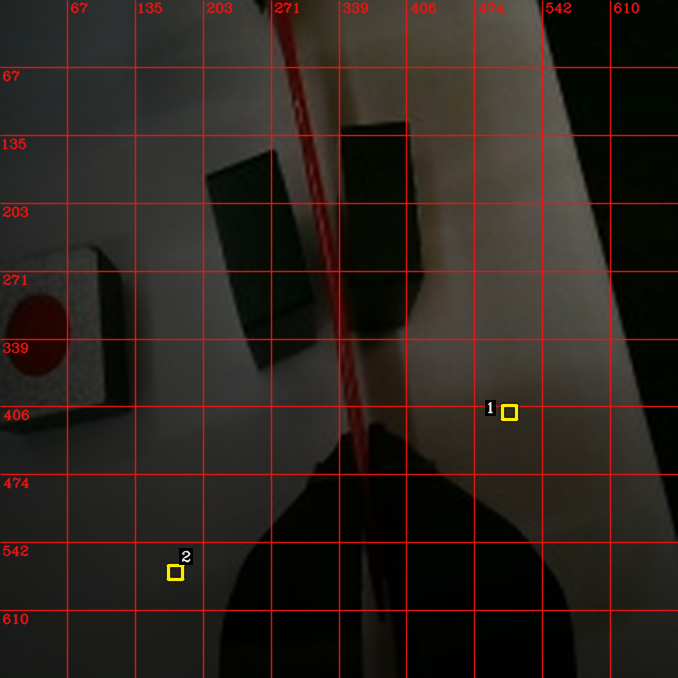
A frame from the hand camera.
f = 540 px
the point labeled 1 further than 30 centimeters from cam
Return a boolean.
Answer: False
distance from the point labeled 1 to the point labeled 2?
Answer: About 11.9 centimeters.
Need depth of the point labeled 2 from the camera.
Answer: About 17.2 centimeters.
